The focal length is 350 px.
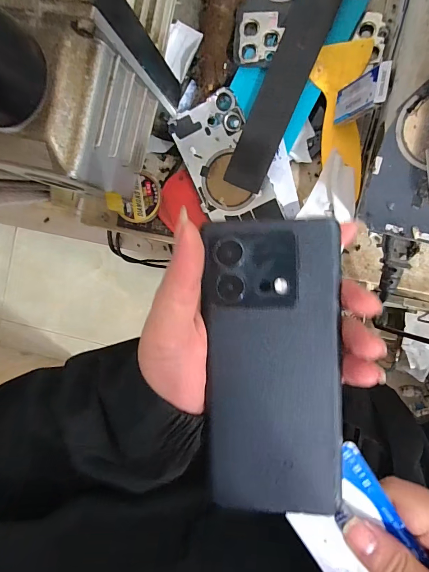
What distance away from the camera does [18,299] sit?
1632 millimetres

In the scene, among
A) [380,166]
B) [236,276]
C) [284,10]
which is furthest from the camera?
[284,10]

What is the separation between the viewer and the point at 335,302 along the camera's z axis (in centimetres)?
17.9

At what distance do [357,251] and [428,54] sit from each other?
0.476 feet

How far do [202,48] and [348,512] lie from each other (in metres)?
0.360

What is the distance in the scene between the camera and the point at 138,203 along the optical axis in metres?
0.335

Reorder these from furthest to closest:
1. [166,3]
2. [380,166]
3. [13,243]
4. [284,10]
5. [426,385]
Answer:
[13,243], [426,385], [284,10], [166,3], [380,166]

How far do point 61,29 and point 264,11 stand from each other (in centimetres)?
18.2

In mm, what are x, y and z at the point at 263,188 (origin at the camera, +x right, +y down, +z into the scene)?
(44, -86, 300)

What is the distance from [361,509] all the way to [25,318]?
1.735 m

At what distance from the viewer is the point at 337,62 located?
0.273 metres

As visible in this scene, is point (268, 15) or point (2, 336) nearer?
point (268, 15)

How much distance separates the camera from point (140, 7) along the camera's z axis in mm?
227

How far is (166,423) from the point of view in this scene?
7.47 inches

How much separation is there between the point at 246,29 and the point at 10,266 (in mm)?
1598

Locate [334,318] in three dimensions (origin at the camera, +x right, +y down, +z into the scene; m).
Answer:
(0.065, 0.017, 0.180)

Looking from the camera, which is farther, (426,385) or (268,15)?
(426,385)

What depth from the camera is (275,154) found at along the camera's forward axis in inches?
11.43

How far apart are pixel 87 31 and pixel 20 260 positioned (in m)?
1.618

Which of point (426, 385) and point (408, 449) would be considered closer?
point (408, 449)

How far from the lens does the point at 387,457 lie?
0.912 feet

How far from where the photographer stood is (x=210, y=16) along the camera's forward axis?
11.53 inches

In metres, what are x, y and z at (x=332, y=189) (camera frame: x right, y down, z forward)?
(0.095, -0.077, 0.268)
